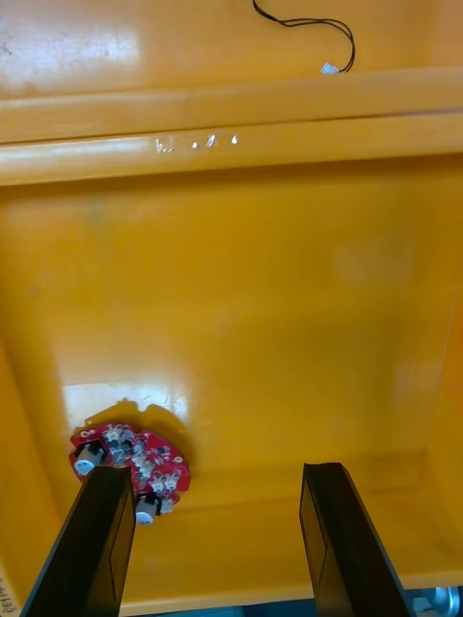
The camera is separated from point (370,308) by 248 mm.
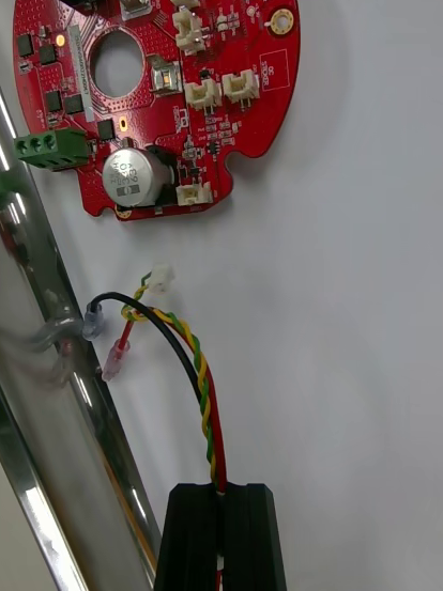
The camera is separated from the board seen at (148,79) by 121 mm.
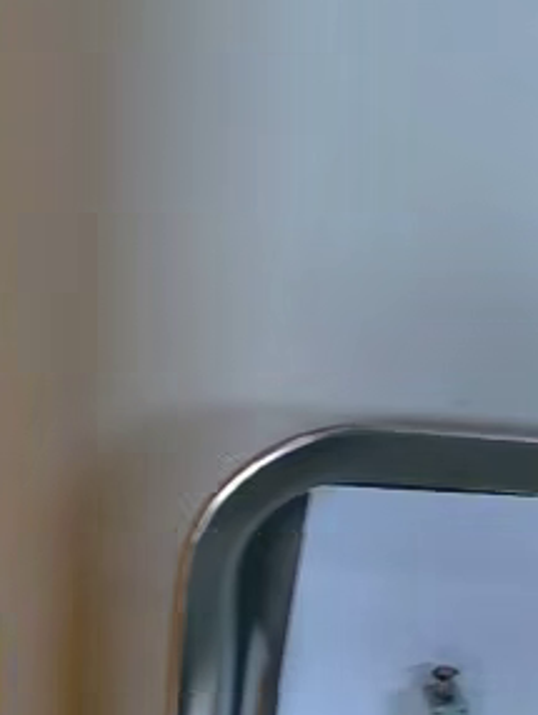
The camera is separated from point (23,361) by 224 mm.
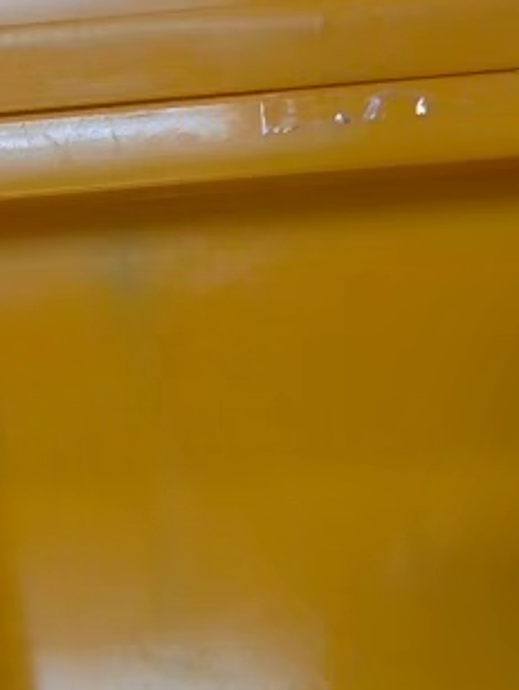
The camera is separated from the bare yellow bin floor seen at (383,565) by 256 mm.
